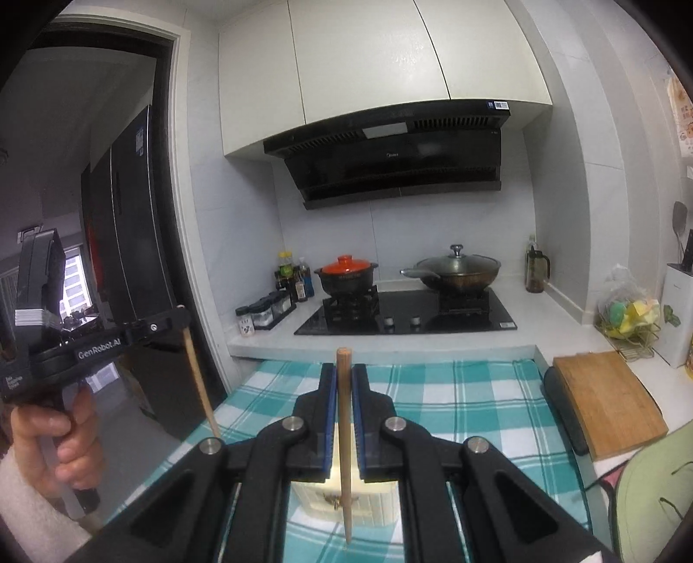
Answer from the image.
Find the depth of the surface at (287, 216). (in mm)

1321 millimeters

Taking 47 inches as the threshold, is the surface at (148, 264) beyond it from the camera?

no

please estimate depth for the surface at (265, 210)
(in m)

1.214 meters

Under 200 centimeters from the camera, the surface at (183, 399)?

yes

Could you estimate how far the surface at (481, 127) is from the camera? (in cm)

76.6 centimeters

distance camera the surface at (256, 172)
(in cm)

113.7 centimeters

